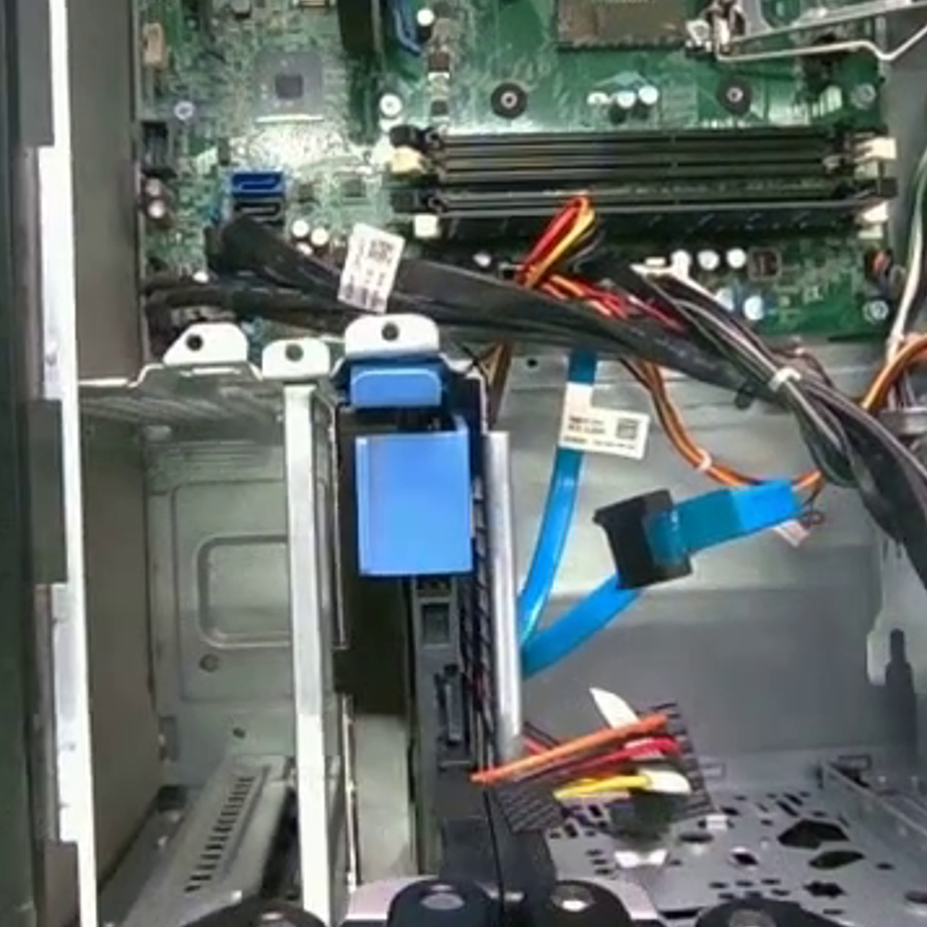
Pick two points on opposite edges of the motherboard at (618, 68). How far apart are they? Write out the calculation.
Real span ≈ 24.2 cm
Opposite edges: (141, 68), (878, 68)
Span in pixels = 878 - 141 = 737 px
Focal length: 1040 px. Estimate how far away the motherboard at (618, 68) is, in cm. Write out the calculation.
Distance from the camera = focal length · real span / span in pixels = 1040 · 24.2 / 737 = 34.1 cm
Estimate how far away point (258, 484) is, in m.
0.343
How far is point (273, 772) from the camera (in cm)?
32.0
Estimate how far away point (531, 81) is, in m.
0.338
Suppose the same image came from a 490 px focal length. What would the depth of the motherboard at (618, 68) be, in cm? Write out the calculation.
Distance from the camera = focal length · real span / span in pixels = 490 · 24.2 / 737 = 16.1 cm
